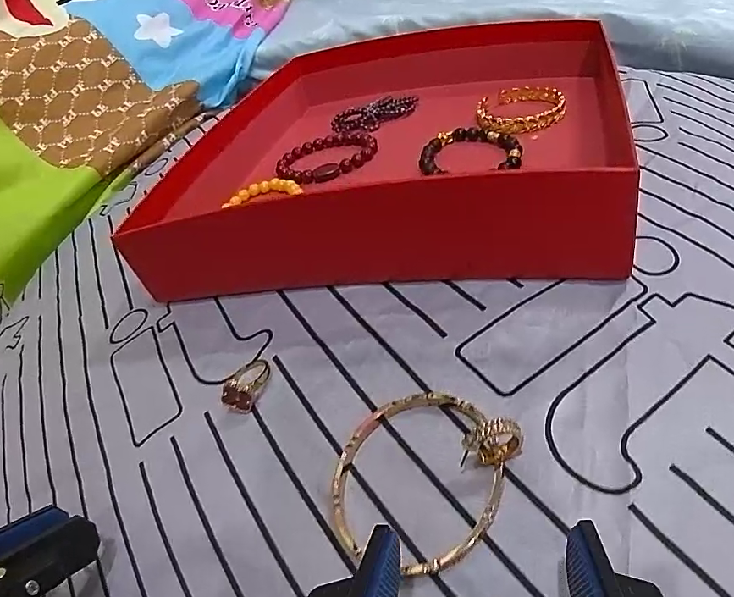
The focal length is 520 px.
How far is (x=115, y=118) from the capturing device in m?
0.497

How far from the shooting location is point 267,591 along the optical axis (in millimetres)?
144

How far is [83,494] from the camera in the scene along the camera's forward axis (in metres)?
0.201

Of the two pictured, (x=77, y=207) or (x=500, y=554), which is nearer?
(x=500, y=554)

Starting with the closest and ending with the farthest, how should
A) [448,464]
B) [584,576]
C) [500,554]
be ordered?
1. [584,576]
2. [500,554]
3. [448,464]

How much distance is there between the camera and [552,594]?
0.116 m

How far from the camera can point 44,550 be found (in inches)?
5.53

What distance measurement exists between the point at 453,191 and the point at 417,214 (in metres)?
0.017

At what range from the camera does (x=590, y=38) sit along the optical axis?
1.060ft

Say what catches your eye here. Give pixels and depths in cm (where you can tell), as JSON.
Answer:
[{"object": "red cardboard tray", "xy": [395, 240], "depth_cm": 20.5}, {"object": "gold bangle", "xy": [522, 106]}, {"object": "gold hoop", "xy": [421, 485]}]

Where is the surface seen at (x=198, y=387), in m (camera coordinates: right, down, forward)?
(-0.075, 0.035, 0.220)

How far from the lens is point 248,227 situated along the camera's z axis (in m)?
0.219

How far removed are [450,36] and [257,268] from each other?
24.3cm

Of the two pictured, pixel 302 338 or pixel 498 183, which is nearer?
pixel 498 183

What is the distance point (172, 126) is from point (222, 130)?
0.733 ft

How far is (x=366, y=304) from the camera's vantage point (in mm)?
220

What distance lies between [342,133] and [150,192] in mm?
147

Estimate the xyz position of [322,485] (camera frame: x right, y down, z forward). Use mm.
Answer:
(-16, 60, 166)
